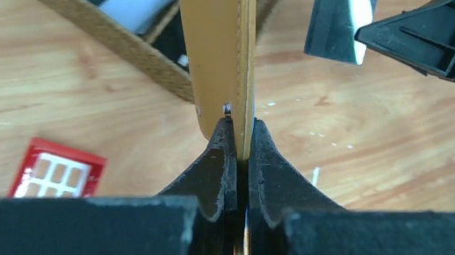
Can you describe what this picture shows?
Dark gripper fingers close around a long tan-brown object above a wood-patterned surface, with a red and white grid-like item on the left, an open box-like object with brown edges at the top, and another black gripper-like device at the upper right.
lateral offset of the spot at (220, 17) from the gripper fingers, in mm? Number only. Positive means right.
-7
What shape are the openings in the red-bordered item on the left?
The openings are roughly rectangular and set out in a grid.
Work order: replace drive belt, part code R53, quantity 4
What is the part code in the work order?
The part code is R53.
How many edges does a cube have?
Twelve edges
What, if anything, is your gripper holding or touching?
My gripper's dark fingers appear to be holding a long, flat, tan-brown object between them.
